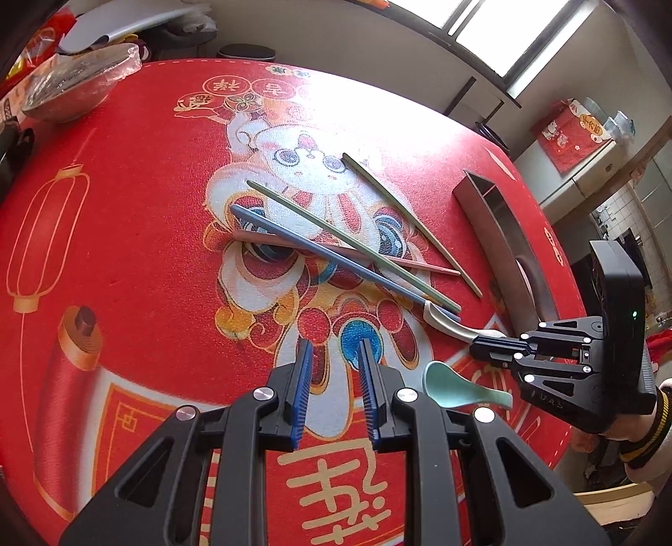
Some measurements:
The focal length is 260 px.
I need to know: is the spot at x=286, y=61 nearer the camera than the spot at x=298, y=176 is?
No
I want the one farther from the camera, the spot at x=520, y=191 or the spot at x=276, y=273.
The spot at x=520, y=191
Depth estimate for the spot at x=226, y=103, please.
252 mm
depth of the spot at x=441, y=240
275 mm
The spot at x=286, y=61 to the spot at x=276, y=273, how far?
1183 mm
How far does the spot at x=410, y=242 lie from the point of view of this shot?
252 mm
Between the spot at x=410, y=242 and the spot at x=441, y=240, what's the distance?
51 mm
